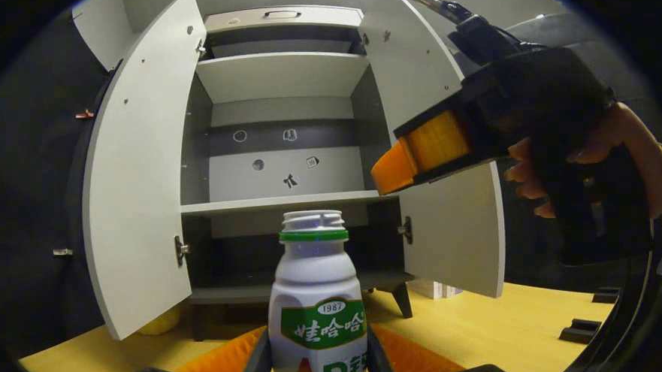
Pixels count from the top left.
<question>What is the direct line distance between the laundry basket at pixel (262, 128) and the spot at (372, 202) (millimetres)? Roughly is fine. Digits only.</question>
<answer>not in the image</answer>
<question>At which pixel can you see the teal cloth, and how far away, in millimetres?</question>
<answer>no teal cloth visible</answer>
